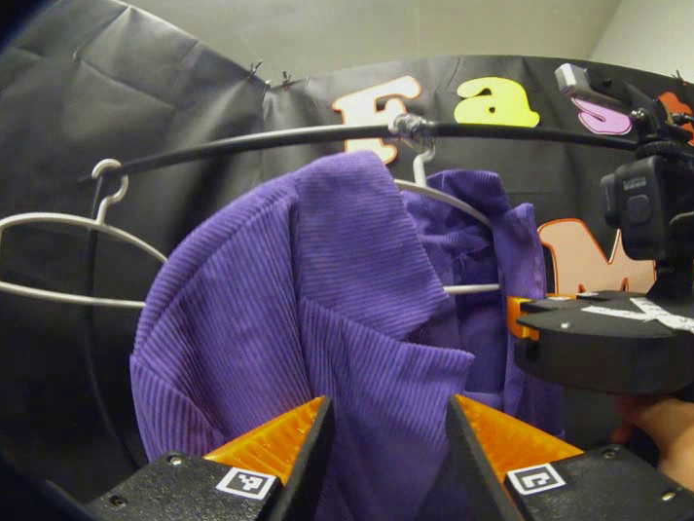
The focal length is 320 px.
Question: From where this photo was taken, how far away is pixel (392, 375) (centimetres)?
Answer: 14.6 centimetres

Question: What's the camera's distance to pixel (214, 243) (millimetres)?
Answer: 146 millimetres

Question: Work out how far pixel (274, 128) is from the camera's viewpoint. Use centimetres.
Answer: 92.2 centimetres

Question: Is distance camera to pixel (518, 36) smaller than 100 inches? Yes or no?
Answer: yes

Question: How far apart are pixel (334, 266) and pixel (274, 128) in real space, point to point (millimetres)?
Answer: 934 millimetres

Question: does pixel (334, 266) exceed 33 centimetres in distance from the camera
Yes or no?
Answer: no

